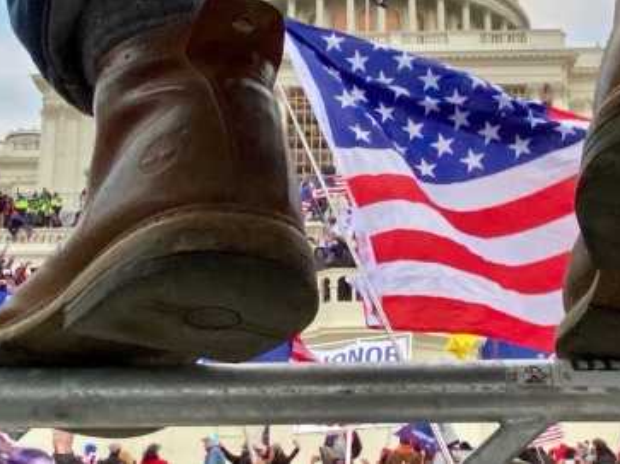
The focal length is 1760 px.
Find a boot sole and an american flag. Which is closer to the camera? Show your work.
Boot sole: pixel (171, 299), depth ≈ 88.7 cm
American flag: pixel (448, 188), depth ≈ 334.2 cm
Depths: 88.7 < 334.2
Closer to the camera: boot sole
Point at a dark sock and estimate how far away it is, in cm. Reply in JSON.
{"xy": [140, 0], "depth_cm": 98.9}
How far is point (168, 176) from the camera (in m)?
0.905
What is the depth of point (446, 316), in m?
3.088
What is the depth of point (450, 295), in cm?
314.2
